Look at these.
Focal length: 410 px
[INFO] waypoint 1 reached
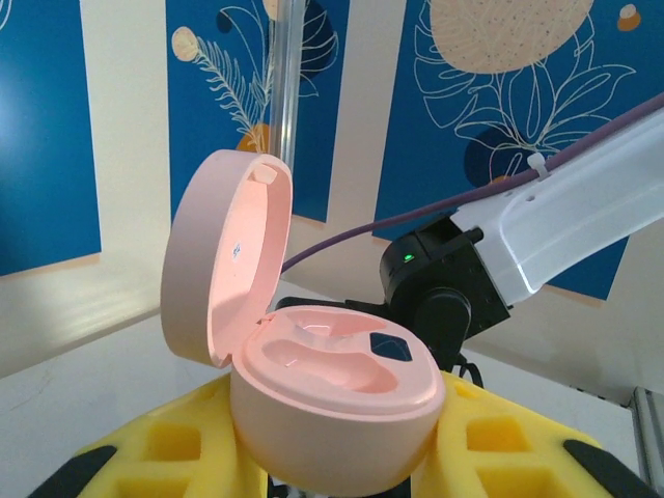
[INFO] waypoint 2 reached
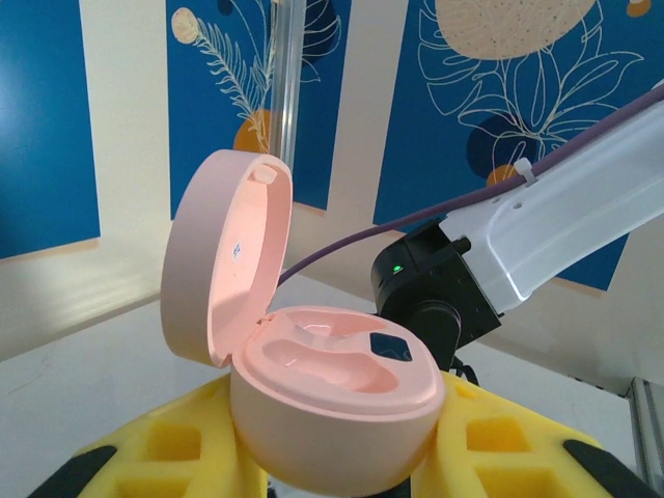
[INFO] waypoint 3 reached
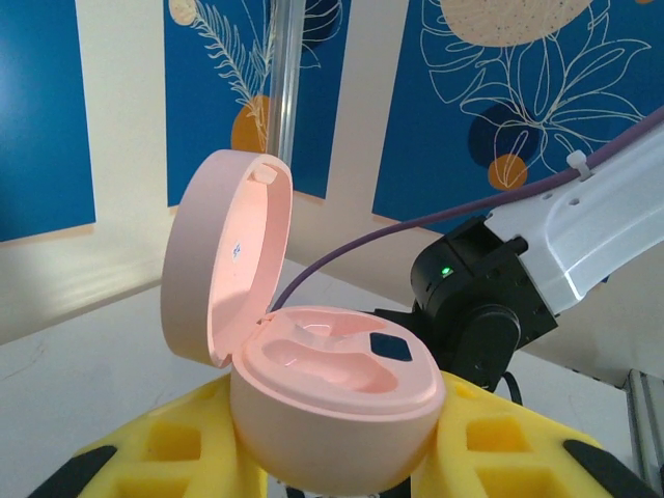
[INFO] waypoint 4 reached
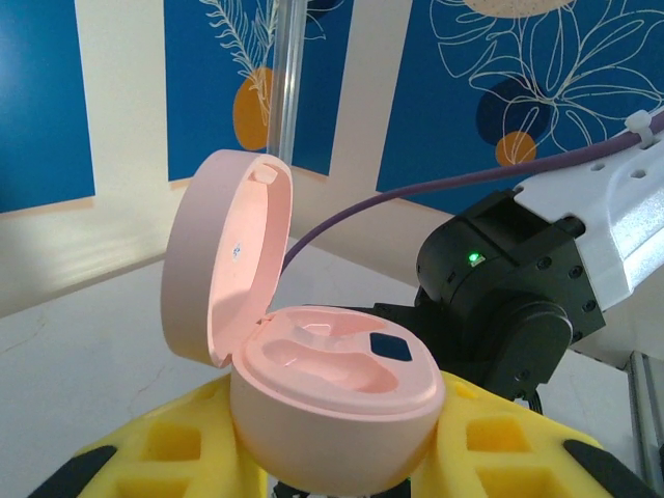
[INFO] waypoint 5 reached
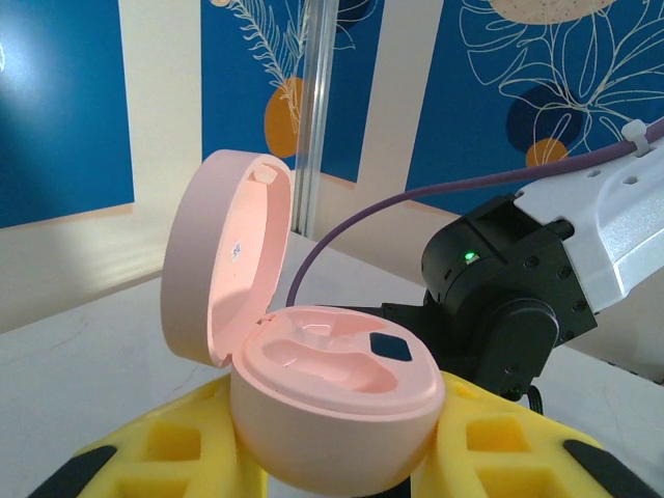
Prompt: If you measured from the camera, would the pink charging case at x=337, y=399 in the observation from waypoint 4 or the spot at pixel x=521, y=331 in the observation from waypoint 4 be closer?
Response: pink charging case at x=337, y=399 in the observation from waypoint 4

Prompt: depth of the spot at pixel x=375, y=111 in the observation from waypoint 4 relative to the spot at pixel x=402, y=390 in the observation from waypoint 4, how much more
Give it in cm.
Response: 69

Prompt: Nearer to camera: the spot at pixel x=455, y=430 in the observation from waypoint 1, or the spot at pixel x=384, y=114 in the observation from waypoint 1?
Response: spot at pixel x=455, y=430 in the observation from waypoint 1

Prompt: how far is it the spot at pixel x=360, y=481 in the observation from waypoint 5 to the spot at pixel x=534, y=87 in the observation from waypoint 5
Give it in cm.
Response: 71

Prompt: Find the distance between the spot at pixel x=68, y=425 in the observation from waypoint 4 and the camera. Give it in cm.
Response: 38

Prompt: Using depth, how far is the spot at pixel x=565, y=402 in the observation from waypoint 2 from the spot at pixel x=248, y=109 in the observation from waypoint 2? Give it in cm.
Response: 73

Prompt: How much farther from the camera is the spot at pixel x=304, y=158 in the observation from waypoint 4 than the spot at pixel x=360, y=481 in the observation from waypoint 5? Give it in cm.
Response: 81

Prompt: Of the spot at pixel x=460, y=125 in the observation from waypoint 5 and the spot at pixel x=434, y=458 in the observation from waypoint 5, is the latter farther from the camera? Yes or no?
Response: no

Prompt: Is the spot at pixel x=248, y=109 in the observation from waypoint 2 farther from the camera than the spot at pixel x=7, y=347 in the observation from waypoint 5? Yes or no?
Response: yes

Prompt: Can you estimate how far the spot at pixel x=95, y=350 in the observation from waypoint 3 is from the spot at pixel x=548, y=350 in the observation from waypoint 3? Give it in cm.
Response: 71

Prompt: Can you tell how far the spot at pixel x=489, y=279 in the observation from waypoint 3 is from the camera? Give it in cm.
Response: 22

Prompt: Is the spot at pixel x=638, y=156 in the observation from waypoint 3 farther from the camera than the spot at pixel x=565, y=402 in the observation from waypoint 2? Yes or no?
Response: no

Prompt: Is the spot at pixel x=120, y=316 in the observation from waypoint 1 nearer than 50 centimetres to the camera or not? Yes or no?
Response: no

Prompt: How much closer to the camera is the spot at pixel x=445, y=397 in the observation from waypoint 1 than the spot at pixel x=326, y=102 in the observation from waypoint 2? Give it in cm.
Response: 75

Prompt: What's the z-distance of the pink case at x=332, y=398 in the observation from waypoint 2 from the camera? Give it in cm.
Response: 6

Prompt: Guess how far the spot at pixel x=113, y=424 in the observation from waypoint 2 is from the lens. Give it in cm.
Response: 44

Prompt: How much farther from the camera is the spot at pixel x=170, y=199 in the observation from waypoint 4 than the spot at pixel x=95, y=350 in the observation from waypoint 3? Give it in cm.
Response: 18

